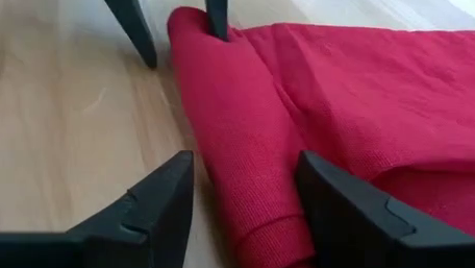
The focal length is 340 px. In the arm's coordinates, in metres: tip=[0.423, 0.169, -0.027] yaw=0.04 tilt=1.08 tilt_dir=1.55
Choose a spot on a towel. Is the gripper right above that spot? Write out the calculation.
Towel: pixel (415, 104)
Spot straight below the gripper: (248, 162)
Error right in the image ≈ 0.078 m
Error up in the image ≈ 0.039 m
Image right, in the arm's axes = (cos(yaw), sin(yaw)) = (cos(0.04), sin(0.04)) = (0.999, 0.040)
Image up, in the arm's axes = (-sin(yaw), cos(yaw)) = (-0.040, 0.999)
Move = error right × image right + error up × image up = 0.078 × (0.999, 0.040) + 0.039 × (-0.040, 0.999) = (0.076, 0.042) m
Goal = tip + move = (0.423, 0.169) + (0.076, 0.042) = (0.499, 0.211) m
Distance to move = √(0.076² + 0.042²) = 0.087 m
Lined up (within 0.02 m)? 0.087 ≥ 0.02, so no
